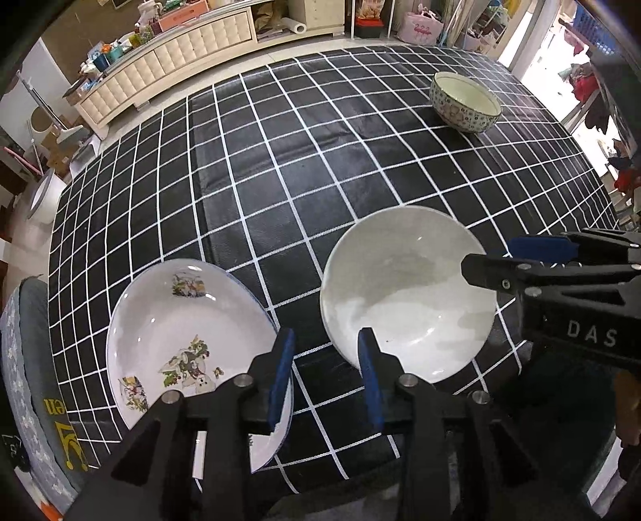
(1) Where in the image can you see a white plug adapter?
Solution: not in view
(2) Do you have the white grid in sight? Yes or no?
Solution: yes
